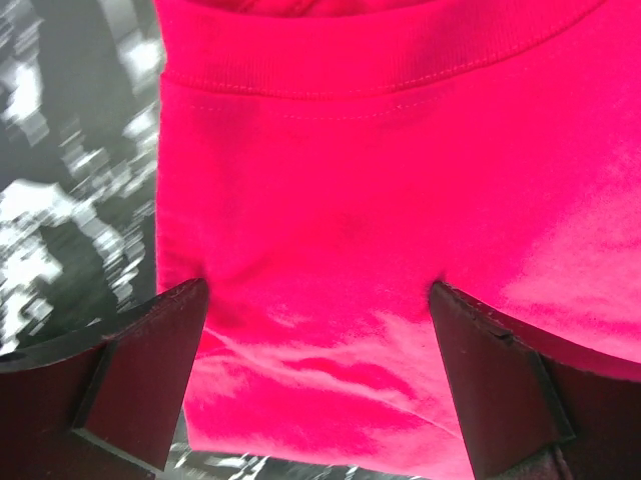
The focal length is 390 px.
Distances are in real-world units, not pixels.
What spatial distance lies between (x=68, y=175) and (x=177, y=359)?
0.07 meters

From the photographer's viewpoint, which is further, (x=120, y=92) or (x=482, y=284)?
(x=482, y=284)

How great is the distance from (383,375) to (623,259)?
0.332ft

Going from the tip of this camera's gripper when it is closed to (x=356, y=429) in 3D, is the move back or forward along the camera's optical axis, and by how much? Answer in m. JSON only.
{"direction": "forward", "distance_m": 0.043}

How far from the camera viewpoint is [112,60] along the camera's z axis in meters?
0.11

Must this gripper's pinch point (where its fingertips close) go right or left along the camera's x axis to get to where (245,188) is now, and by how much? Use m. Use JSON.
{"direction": "left", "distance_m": 0.023}

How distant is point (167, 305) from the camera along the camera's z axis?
116mm

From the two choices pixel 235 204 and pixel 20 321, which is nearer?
pixel 235 204

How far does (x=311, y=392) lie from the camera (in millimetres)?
182

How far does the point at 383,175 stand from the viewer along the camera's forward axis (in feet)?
0.41

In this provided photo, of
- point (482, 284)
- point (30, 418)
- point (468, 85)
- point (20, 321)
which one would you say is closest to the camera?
point (30, 418)

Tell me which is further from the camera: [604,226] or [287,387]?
[287,387]

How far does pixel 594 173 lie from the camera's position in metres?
0.12

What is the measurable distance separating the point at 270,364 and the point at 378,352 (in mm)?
46

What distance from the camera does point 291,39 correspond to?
108 mm

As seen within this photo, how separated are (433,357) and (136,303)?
0.13 metres

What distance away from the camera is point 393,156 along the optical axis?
0.400 ft

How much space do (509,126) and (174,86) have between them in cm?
10.1

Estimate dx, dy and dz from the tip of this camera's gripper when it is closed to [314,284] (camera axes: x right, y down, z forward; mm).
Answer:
(-1, -4, -7)

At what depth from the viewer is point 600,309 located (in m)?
0.15

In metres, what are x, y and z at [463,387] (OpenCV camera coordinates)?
(0.043, 0.044, 0.118)

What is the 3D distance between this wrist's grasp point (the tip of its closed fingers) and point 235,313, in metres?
0.03

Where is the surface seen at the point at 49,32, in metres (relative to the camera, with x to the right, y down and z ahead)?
(-0.078, -0.061, 0.111)

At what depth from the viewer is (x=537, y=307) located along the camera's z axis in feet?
0.49

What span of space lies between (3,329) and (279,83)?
17.3cm

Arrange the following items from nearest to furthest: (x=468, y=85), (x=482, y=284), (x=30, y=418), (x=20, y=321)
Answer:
(x=30, y=418) → (x=468, y=85) → (x=482, y=284) → (x=20, y=321)

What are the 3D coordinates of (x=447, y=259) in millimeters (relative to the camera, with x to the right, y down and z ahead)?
(45, 6, 139)
